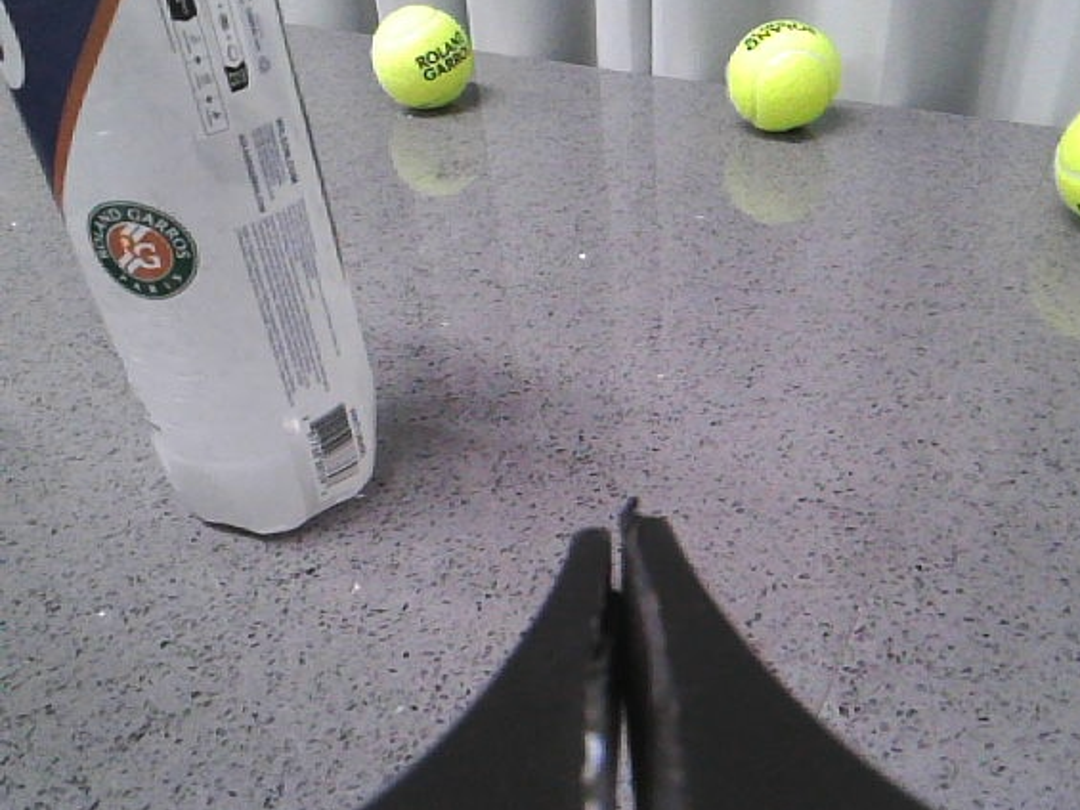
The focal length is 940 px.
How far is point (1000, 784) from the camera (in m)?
0.24
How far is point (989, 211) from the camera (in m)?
0.51
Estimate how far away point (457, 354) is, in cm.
41.4
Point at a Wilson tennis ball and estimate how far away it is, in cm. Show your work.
Location: (784, 71)
Opposite edges: (752, 121), (813, 29)
Size in pixels = √((813 - 752)² + (121 - 29)²) = 110 px
True size ≈ 6.5 cm
Distance from the camera = focal length × true size / size in pixels = 940 × 6.5 / 110 = 55.5 cm
